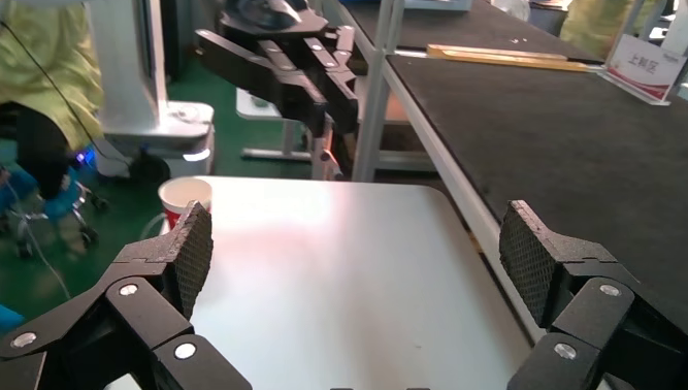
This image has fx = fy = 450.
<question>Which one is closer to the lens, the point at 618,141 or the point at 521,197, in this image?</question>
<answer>point at 521,197</answer>
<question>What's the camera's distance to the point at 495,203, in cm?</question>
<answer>55.7</answer>
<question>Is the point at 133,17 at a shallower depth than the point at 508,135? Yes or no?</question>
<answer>no</answer>
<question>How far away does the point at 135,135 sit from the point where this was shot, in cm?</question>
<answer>202.9</answer>
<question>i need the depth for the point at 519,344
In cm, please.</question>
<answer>66.9</answer>
